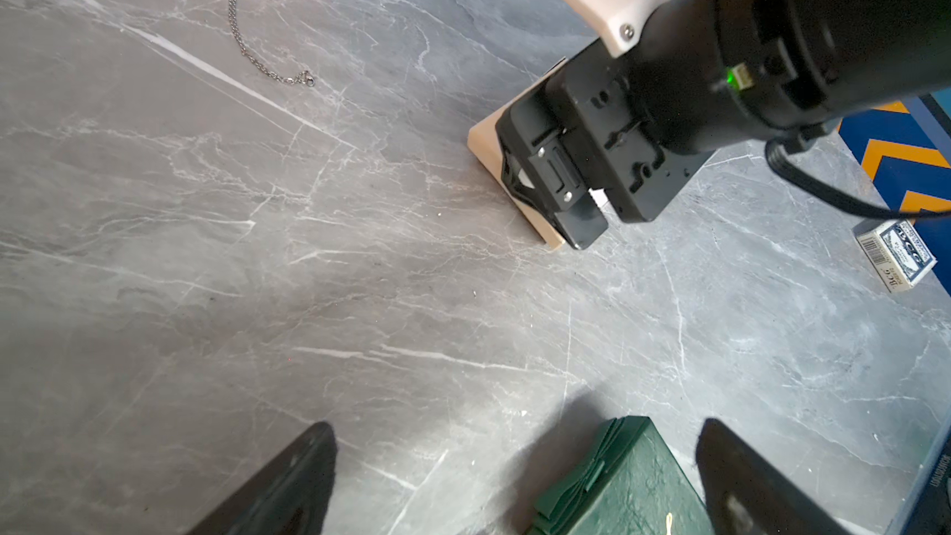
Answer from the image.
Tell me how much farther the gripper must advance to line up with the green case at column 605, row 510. The green case at column 605, row 510: 0.038m.
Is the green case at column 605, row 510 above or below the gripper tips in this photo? In the photo, the green case at column 605, row 510 is below the gripper tips.
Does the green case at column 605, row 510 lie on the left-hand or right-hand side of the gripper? Right!
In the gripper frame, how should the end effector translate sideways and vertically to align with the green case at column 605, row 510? Move the gripper 0.041m right and 0.102m down.
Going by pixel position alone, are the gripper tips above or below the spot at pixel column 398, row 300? The gripper tips appear below the spot at pixel column 398, row 300 in the frame.
